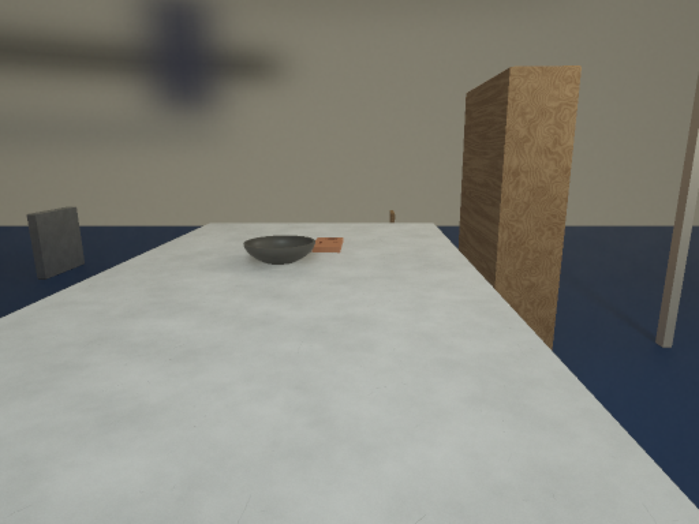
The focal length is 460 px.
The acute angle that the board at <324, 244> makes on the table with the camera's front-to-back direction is 2°.
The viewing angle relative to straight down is 76°.
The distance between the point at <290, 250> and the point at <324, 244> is 13.6 cm.
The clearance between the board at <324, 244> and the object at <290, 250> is 2.4 cm.
